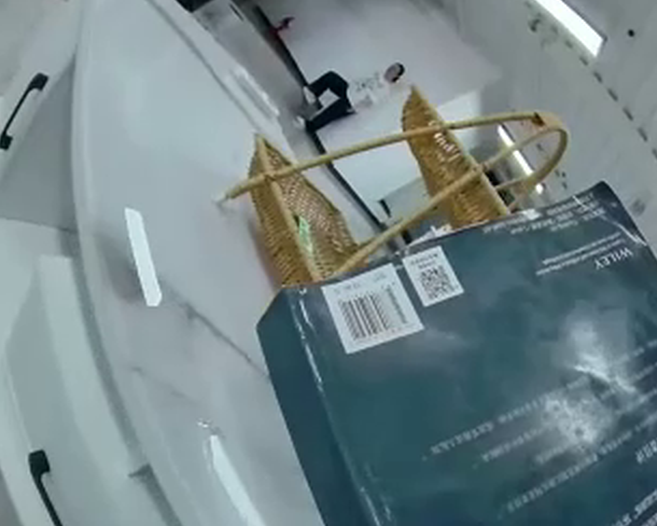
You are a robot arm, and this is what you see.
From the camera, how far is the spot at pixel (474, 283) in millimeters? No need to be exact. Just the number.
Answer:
112
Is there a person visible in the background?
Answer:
Yes, a person can be seen in the background.
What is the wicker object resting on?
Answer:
A glossy white surface
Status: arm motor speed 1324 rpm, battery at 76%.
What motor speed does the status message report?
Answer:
1324 rpm
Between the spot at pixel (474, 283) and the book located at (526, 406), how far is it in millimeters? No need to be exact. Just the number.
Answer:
49
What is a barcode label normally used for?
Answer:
Being scanned to identify an item
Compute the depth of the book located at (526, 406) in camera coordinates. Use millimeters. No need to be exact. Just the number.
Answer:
87
